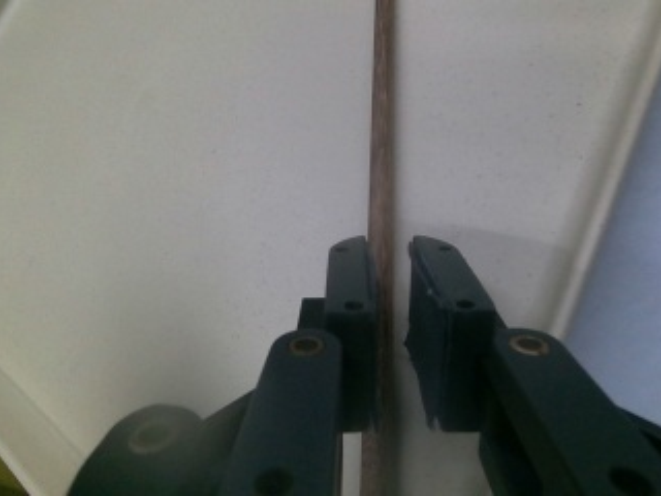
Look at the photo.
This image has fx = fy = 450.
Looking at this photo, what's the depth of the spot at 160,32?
21.1 centimetres
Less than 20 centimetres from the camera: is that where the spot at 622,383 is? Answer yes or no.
yes
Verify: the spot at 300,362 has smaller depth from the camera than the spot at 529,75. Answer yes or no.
yes
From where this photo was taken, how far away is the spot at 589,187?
10.1 centimetres
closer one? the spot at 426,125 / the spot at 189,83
the spot at 426,125
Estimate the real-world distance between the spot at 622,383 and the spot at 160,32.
22.5 centimetres
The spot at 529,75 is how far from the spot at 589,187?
3.8 centimetres
